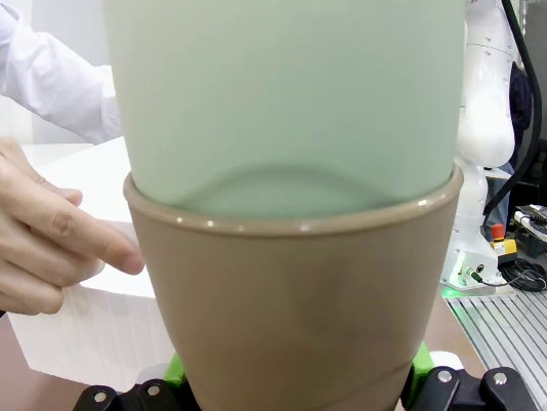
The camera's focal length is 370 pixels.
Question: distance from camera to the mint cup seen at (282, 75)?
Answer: The camera is 5.3 cm from the mint cup seen at (282, 75).

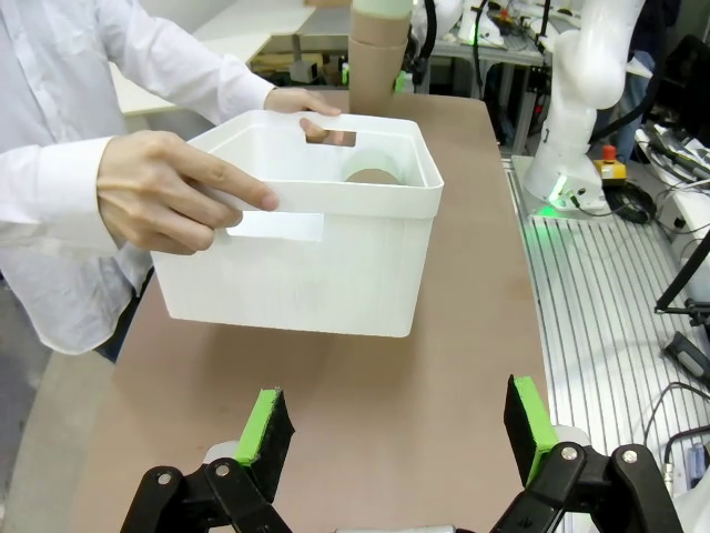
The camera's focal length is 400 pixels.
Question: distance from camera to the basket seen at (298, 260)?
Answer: The camera is 33.7 cm from the basket seen at (298, 260).

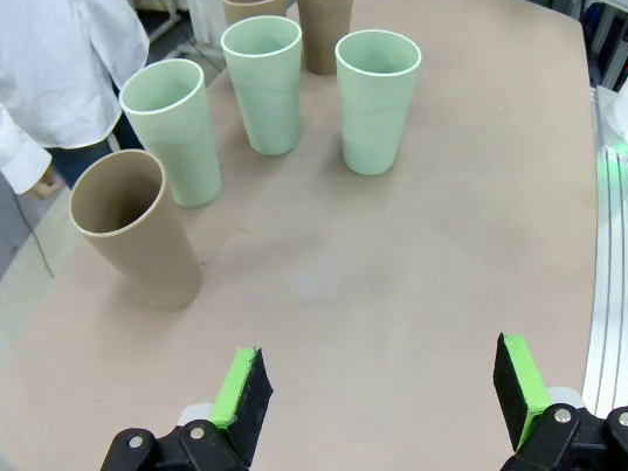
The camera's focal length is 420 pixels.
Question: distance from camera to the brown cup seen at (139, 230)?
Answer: The camera is 30.1 cm from the brown cup seen at (139, 230).

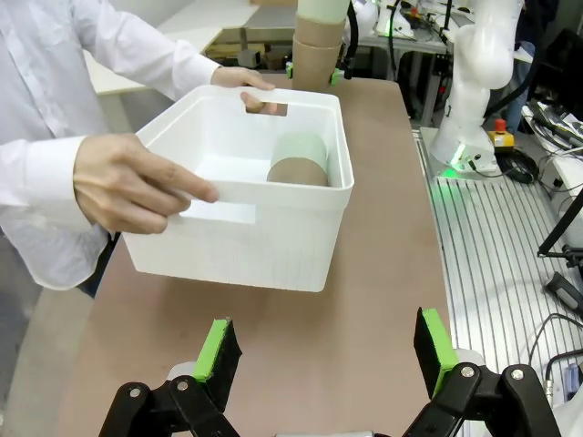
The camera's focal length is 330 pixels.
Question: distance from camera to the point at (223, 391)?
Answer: The camera is 10.9 cm from the point at (223, 391).

